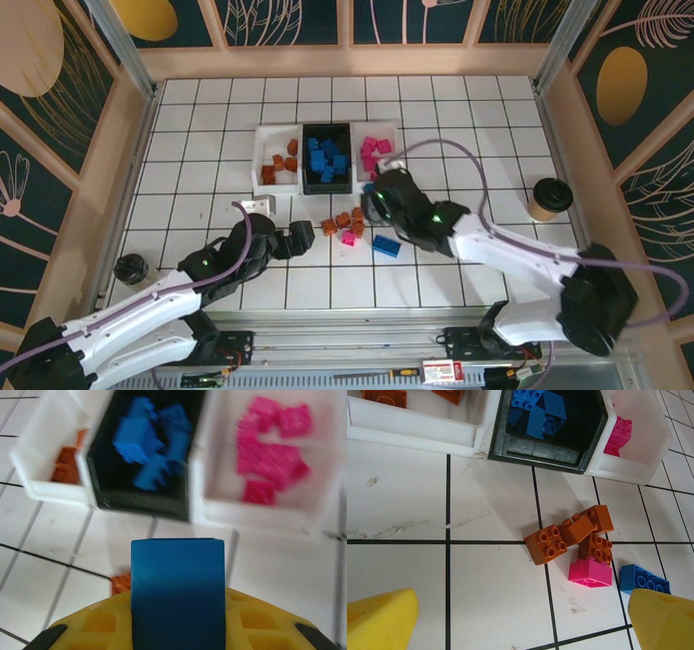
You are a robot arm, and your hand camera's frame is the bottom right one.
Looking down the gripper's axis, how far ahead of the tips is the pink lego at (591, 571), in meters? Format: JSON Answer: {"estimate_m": 0.099}
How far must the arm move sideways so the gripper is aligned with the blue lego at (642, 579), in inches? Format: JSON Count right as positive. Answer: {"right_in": 5.8}
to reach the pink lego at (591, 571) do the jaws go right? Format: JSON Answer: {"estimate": true}
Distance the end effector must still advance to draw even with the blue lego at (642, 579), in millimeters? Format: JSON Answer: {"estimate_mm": 131}
